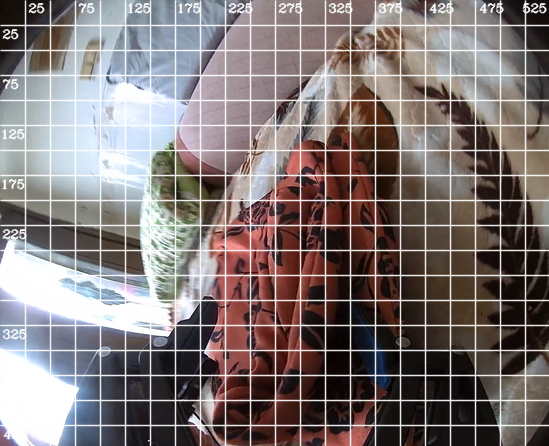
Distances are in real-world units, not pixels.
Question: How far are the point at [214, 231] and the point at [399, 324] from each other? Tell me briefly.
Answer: Around 19.3 in, point to point.

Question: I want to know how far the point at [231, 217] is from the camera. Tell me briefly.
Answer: I'd say 17.1 in.

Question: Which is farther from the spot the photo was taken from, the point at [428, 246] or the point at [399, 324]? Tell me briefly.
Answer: Looks like the point at [428, 246].

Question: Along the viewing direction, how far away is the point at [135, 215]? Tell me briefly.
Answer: It's roughly 42.7 in from the lens.

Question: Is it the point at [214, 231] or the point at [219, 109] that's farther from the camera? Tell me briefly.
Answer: The point at [214, 231], it's more distant.

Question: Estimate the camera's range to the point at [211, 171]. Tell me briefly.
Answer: The depth is 21.4 in.

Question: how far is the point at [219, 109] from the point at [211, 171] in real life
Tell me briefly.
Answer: Best guess: 7.2 in.

